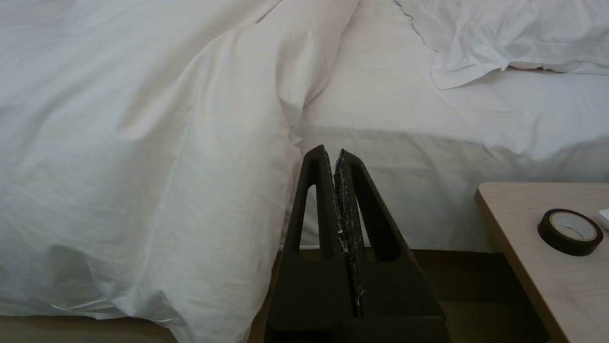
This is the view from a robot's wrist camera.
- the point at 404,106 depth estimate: 20 in
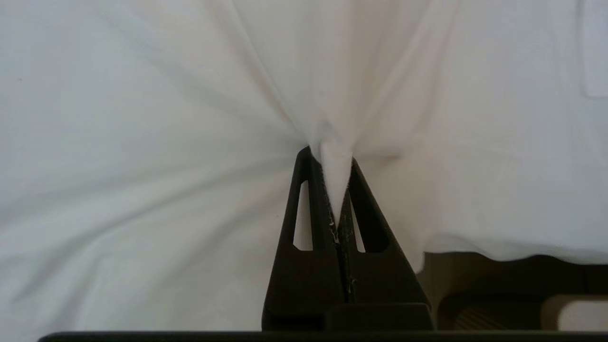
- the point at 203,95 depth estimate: 7 in
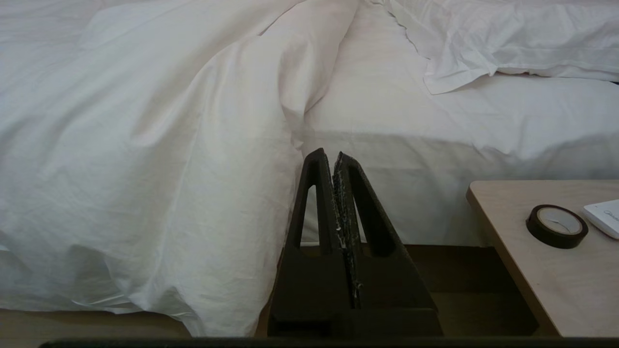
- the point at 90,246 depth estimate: 15 in
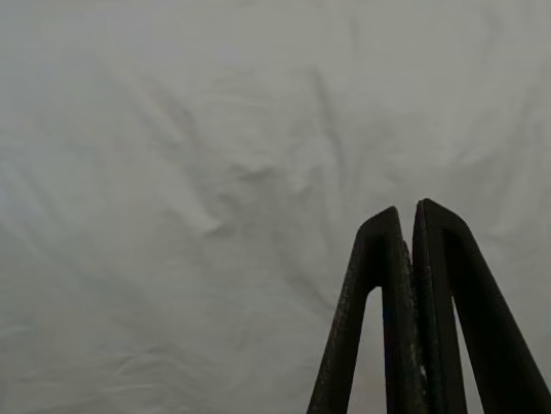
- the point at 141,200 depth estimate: 19 in
